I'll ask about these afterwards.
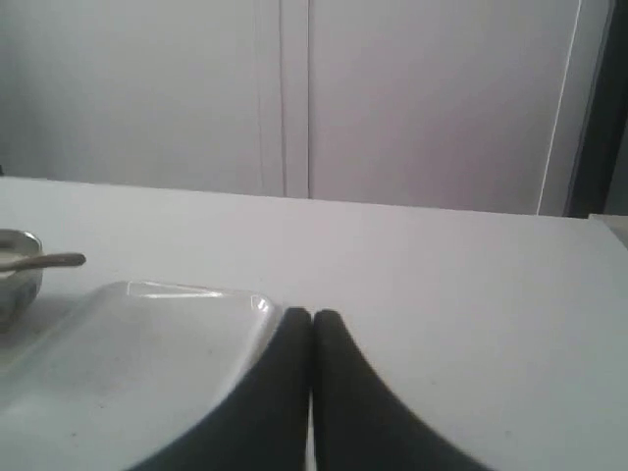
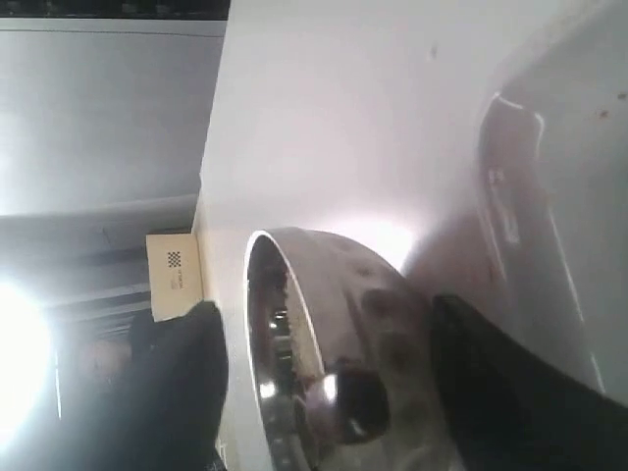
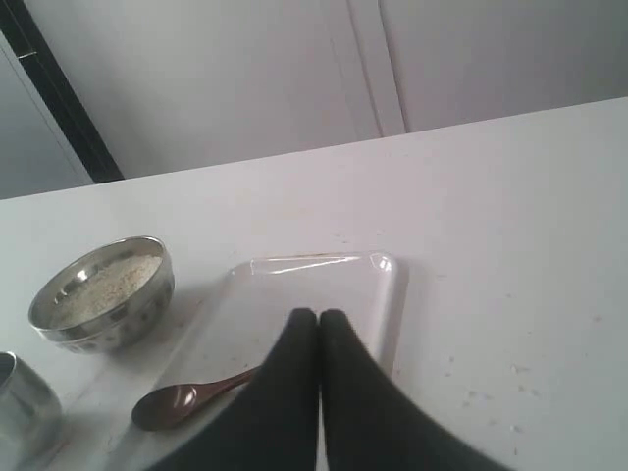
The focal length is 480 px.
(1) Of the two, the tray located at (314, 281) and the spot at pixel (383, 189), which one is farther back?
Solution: It's the spot at pixel (383, 189).
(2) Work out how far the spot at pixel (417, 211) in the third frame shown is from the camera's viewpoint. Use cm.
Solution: Maybe 50.4cm.
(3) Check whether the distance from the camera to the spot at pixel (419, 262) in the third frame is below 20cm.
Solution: No.
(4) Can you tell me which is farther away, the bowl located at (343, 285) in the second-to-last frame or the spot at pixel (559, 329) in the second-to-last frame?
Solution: The bowl located at (343, 285) in the second-to-last frame sits farther back.
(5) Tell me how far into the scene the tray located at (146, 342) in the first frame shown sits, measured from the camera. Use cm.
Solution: Around 42.6cm.
